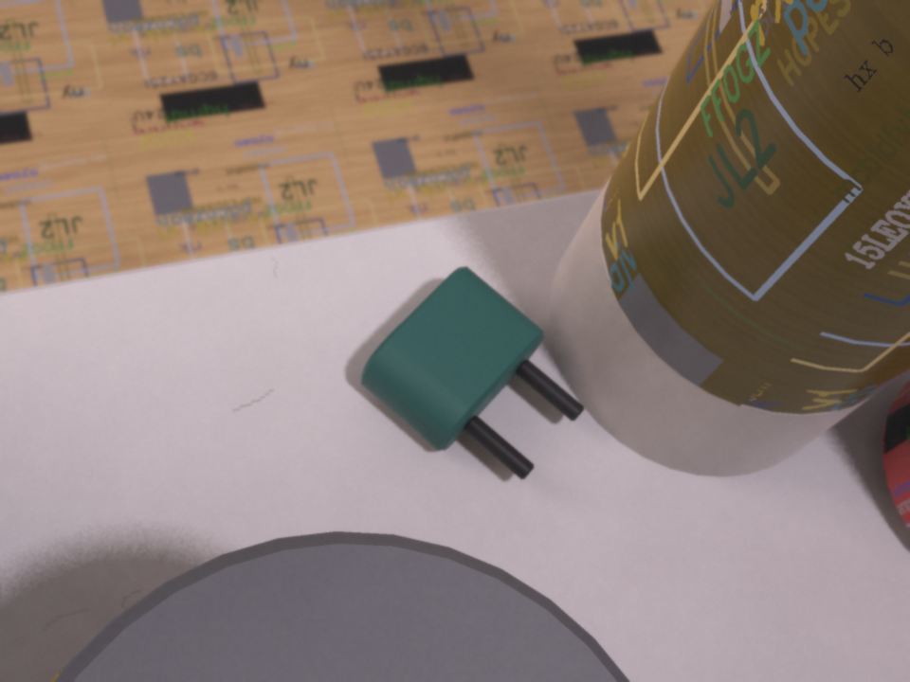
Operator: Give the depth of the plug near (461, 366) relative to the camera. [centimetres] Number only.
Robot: 27
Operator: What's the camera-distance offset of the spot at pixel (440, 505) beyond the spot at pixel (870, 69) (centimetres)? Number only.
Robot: 10
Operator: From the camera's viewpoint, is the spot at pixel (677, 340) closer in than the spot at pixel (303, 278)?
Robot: Yes
